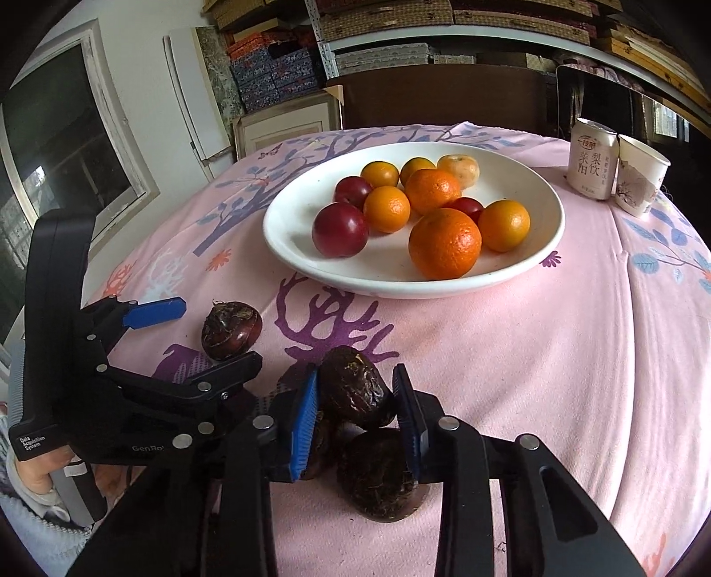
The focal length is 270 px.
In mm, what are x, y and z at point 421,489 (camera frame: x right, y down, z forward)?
(25, 72, 86)

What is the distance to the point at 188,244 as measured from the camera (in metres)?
0.308

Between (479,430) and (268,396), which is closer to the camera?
(479,430)

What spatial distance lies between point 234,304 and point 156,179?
1.305 m

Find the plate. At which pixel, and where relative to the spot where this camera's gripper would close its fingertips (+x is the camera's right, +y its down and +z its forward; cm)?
[525, 266], offset (8.8, -5.6, -0.3)

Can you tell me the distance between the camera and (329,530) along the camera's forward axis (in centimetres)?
9.2

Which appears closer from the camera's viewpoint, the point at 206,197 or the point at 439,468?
the point at 439,468

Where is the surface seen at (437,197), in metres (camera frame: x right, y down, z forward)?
(0.060, -0.079, 0.191)

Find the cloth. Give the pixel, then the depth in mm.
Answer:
(556, 377), 116 mm

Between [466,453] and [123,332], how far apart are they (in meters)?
0.226

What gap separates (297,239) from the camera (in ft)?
0.725

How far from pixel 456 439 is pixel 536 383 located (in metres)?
0.081

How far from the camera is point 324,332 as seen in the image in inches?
6.70

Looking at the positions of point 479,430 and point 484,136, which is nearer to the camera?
point 479,430

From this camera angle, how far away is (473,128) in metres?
0.403

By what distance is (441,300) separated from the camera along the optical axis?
6.64 inches

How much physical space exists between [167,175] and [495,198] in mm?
1399

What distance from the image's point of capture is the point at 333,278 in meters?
0.145

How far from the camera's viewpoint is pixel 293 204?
0.832ft
